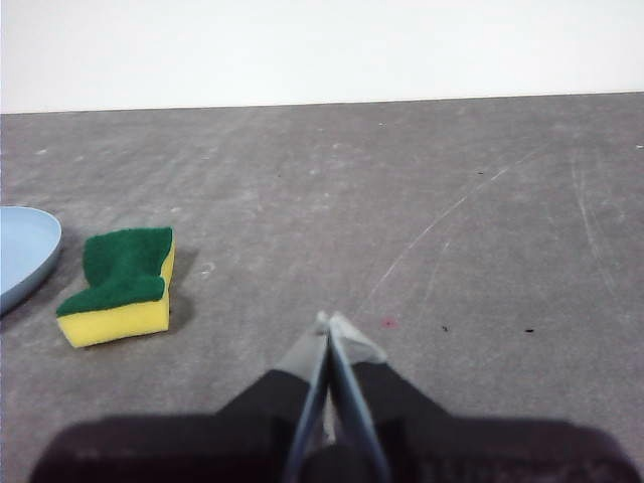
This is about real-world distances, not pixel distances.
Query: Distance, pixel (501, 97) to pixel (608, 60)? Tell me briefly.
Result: Looks like 15.2 cm.
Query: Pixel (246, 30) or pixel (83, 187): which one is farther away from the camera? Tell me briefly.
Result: Probably pixel (246, 30).
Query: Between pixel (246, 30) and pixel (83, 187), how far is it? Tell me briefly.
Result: Just about 36.1 cm.
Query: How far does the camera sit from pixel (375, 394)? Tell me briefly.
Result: Close to 8.6 cm.
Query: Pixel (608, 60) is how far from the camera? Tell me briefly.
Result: Maybe 66.9 cm.
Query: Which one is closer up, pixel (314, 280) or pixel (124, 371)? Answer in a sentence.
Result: The closer one is pixel (124, 371).
